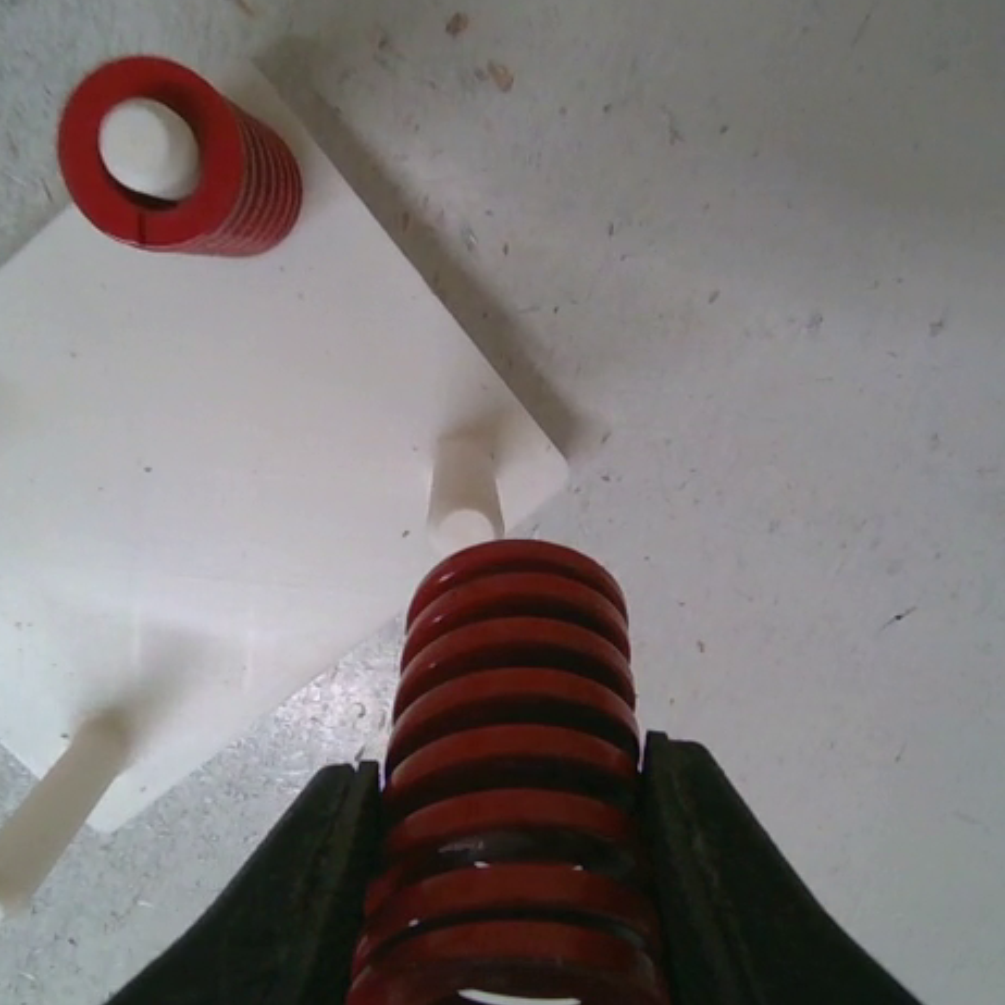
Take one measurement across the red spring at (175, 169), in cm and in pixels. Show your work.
Physical size ~ 2.9 cm
Edge pixels: (123, 241), (226, 101)
Size in pixels = sqrt((226 - 123)**2 + (241 - 101)**2) = 174 px
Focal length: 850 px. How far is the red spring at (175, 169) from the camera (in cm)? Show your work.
Distance = focal length * physical size / size in pixels = 850 * 2.9 / 174 = 14.2 cm
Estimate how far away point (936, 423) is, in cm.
22.0
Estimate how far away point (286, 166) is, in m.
0.175
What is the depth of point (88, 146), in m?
0.132
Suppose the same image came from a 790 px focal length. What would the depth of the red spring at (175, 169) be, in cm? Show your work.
Distance = focal length * physical size / size in pixels = 790 * 2.9 / 174 = 13.2 cm
